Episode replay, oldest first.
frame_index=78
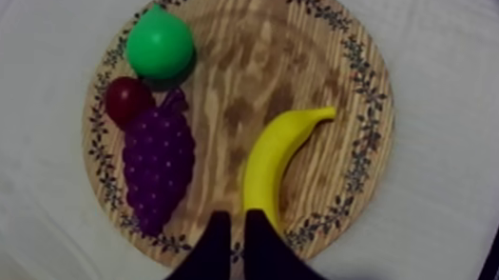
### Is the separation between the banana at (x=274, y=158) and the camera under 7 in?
no

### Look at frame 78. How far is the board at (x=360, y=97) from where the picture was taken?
about 13.5 in

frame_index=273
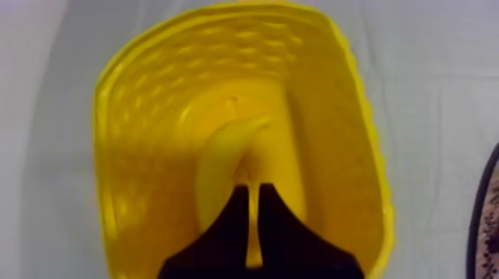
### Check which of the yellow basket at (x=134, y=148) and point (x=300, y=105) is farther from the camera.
point (x=300, y=105)

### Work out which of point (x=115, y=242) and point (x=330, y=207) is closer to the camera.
point (x=115, y=242)

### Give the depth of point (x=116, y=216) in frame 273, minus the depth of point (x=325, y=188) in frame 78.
-5.7 in

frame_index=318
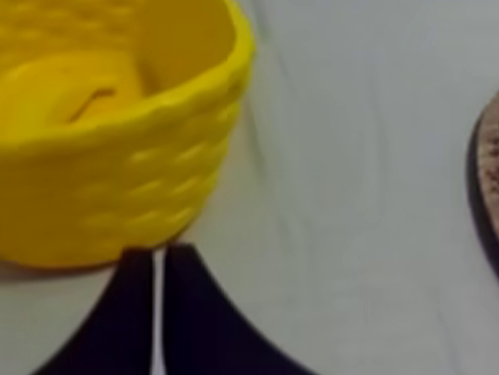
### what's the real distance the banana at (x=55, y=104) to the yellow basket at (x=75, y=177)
about 6.8 in

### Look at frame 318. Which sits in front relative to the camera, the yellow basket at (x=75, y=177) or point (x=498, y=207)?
the yellow basket at (x=75, y=177)

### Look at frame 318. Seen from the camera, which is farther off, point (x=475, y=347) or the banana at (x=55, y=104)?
the banana at (x=55, y=104)

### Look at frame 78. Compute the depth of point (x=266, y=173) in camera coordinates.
about 12.6 in

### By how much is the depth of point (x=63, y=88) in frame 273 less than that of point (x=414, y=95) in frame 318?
4.9 in

